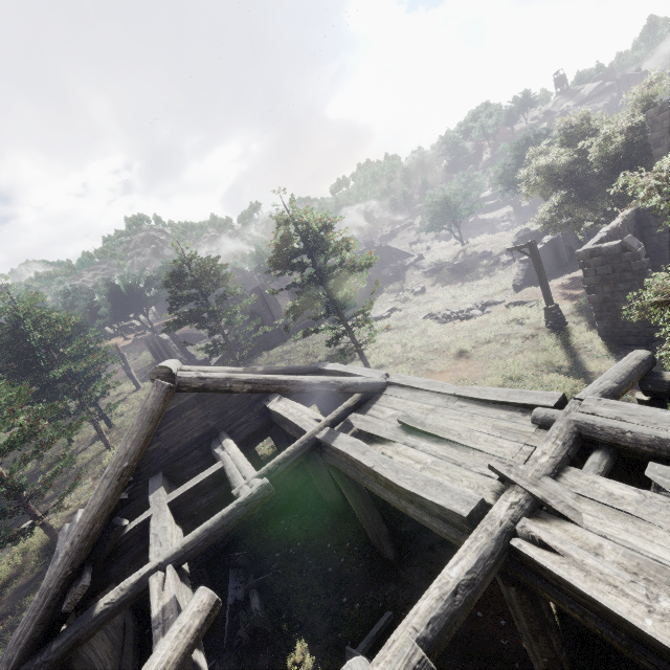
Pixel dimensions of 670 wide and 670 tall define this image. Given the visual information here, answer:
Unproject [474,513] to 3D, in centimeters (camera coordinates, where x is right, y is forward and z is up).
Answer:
(185, 445, -237)

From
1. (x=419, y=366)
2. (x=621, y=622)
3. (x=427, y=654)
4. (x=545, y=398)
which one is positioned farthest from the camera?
(x=419, y=366)

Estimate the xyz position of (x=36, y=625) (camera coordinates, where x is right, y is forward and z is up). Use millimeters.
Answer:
(-4827, 5410, -4692)

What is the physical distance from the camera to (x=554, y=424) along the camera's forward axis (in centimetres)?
508

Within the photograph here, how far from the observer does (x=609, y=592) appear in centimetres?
309

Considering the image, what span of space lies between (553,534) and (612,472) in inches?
103

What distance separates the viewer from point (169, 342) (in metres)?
37.2

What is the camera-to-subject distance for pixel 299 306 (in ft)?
63.0

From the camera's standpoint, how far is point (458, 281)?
3841 cm

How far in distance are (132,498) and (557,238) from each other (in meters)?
36.5

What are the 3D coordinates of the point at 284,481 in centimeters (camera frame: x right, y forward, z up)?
(-193, 1273, -555)

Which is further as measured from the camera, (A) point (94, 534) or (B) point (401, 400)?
(B) point (401, 400)

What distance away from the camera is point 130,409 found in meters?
29.4

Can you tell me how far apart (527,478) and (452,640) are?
5.80 m

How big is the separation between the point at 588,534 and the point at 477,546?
120 centimetres

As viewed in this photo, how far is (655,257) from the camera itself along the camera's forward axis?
54.5 ft

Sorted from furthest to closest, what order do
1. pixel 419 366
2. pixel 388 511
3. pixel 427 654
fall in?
pixel 419 366, pixel 388 511, pixel 427 654

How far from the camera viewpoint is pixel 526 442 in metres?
5.21

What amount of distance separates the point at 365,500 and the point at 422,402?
333 centimetres

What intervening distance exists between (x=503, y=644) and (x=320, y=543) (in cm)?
551

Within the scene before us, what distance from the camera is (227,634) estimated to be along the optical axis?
905cm

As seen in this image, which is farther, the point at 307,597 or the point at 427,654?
the point at 307,597

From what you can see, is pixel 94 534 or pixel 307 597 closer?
pixel 94 534
